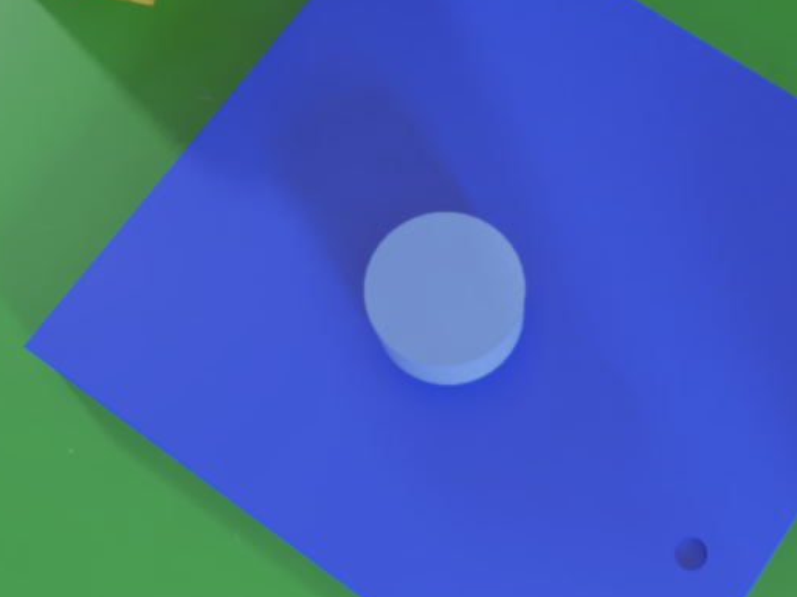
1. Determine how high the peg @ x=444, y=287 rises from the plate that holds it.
0.9 in
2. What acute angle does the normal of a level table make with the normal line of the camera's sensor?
16°
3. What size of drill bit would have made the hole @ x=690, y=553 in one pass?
0.3 in
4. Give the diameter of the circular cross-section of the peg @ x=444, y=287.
1.6 in
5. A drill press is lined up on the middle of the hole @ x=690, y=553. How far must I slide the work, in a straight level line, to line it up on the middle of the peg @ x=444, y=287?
3.6 in
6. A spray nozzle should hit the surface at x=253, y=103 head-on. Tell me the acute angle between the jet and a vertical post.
0°
